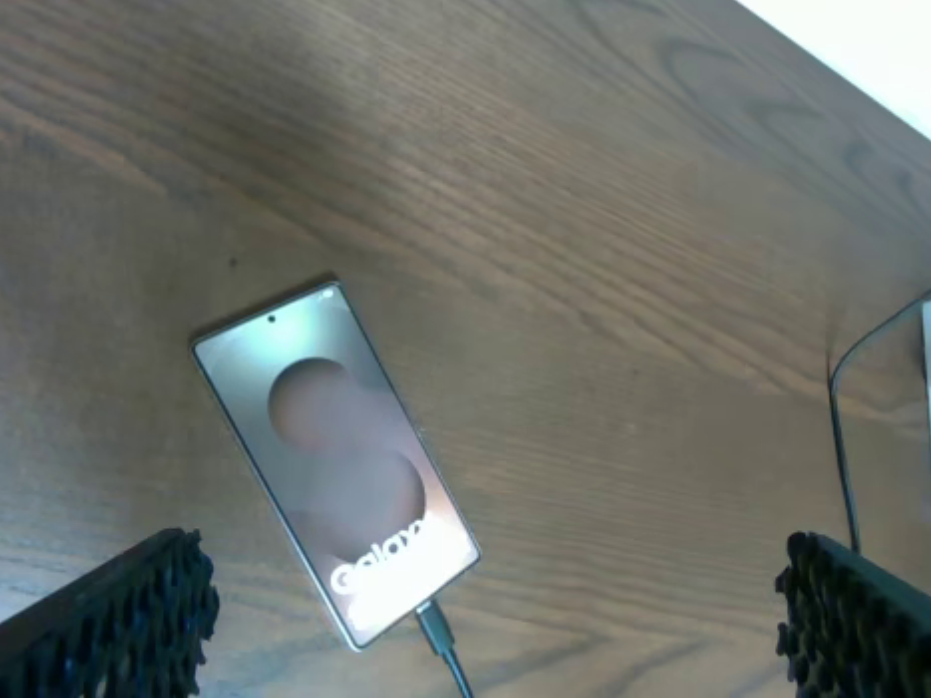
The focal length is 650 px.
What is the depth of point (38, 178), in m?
0.275
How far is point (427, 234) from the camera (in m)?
0.369
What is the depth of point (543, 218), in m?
0.415
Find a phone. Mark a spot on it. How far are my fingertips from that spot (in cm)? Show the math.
Where the fingertips would meet: at (505, 569), depth: about 9.5 cm
Phone: at (331, 441), depth: about 31.0 cm
Ahead = object depth - fingertip depth = 31.0 - 9.5 = 21.5 cm
Right of the fingertips: about -8.5 cm
Down from the fingertips: about 1.5 cm
Distance = sqrt(ahead^2 + right^2 + down^2) = sqrt(21.5^2 + (-8.5)^2 + 1.5^2) = 23.2 cm
